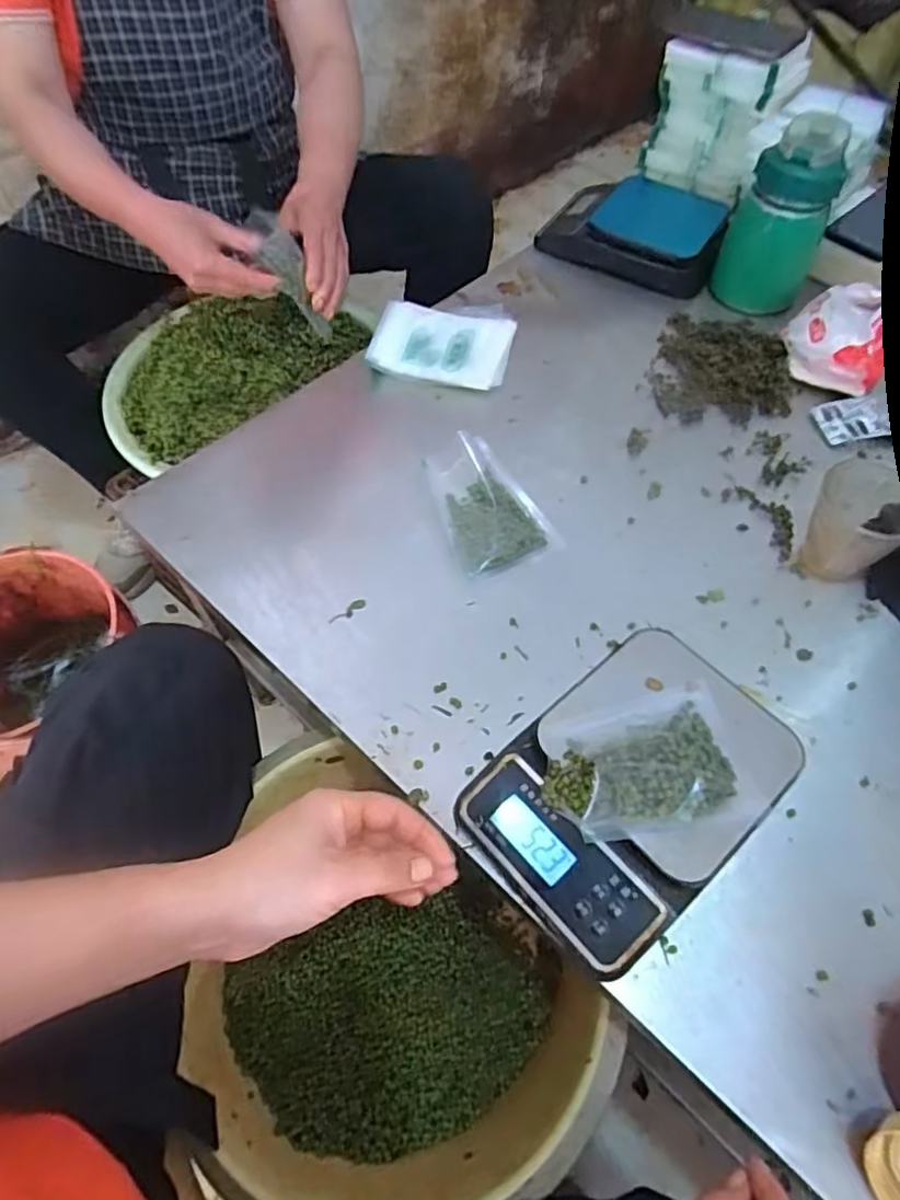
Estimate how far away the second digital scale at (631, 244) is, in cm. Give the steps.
Edge pixels: (547, 222), (709, 278)
True span ≈ 22.9 cm
Apparent span = √((709 - 547)² + (278 - 222)²) = 171 px
Focal length ≈ 670 px
Depth = focal length · true span / apparent span = 670 · 22.9 / 171 = 89.7 cm
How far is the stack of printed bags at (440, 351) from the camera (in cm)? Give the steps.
Edge pixels: (373, 334), (508, 358)
True span ≈ 16.1 cm
Apparent span = √((508 - 373)² + (358 - 334)²) = 137 px
Depth = focal length · true span / apparent span = 670 · 16.1 / 137 = 78.7 cm
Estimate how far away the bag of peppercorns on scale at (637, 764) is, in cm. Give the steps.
Edge pixels: (543, 799), (723, 745)
True span ≈ 12.6 cm
Apparent span = √((723 - 543)² + (799 - 745)²) = 188 px
Depth = focal length · true span / apparent span = 670 · 12.6 / 188 = 44.9 cm
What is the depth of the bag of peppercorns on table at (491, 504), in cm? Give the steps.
Edge pixels: (458, 432), (534, 555)
True span ≈ 13.7 cm
Apparent span = √((534 - 458)² + (555 - 432)²) = 145 px
Depth = focal length · true span / apparent span = 670 · 13.7 / 145 = 63.3 cm
